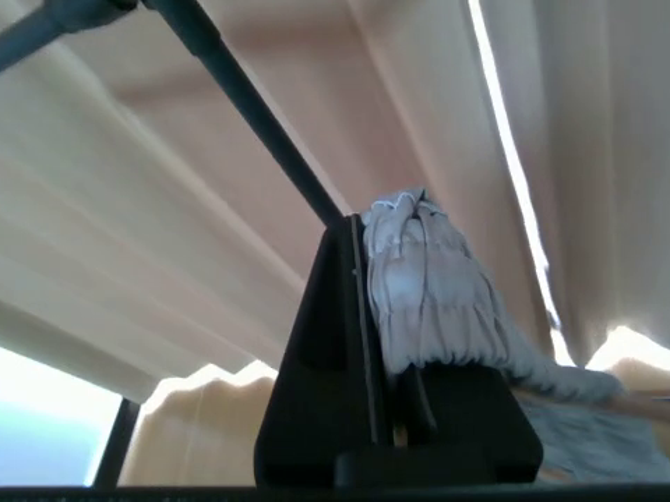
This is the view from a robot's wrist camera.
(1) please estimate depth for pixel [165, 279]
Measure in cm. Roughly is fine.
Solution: 83cm
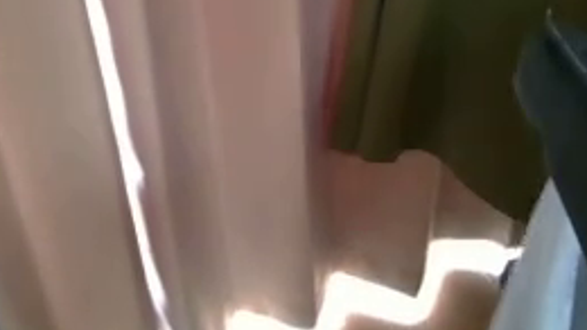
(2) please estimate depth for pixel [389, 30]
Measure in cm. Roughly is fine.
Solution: 75cm
